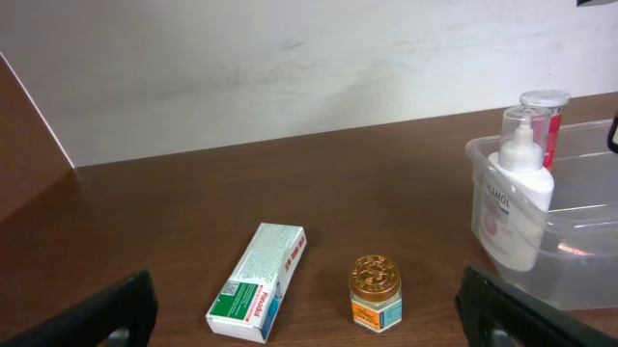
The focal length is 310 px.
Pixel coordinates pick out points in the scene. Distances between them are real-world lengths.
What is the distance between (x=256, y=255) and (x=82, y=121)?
0.549m

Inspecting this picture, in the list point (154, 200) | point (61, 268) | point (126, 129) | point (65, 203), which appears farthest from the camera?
point (126, 129)

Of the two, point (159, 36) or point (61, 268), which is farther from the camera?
point (159, 36)

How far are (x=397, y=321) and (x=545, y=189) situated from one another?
0.505ft

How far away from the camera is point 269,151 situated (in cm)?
58.6

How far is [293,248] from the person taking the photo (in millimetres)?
315

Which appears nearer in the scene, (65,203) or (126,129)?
(65,203)

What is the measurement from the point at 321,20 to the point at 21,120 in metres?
0.584

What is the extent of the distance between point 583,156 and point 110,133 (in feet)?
2.480

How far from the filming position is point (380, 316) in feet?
0.774

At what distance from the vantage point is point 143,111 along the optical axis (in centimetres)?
61.2

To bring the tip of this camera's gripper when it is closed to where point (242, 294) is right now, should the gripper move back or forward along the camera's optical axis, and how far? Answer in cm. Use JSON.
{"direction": "forward", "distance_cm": 17.2}

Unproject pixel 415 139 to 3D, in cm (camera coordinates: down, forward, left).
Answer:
(-6.0, 53.5, -17.9)

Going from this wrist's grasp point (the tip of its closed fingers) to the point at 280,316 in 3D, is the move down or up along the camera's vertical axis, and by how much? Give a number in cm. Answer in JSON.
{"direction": "down", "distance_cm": 9.4}

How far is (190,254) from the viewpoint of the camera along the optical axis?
0.369 m

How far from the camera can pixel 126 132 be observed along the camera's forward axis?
0.634 m

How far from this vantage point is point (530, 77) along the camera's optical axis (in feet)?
1.857

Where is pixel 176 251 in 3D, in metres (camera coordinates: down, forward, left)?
(0.094, 0.381, 0.164)

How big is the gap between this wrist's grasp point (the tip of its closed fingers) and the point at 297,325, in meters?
0.199

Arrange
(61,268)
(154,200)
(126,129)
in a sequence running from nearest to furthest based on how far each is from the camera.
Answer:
(61,268) < (154,200) < (126,129)

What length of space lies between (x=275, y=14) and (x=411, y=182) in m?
0.356

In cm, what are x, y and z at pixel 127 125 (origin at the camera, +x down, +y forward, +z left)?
(-9.8, 62.7, 36.8)

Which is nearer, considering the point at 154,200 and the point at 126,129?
the point at 154,200

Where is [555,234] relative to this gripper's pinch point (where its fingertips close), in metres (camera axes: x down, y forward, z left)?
(0.006, 0.111, -0.164)

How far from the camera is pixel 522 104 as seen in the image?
10.11 inches

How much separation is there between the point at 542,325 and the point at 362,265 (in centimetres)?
19.2

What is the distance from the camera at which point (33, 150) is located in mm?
597
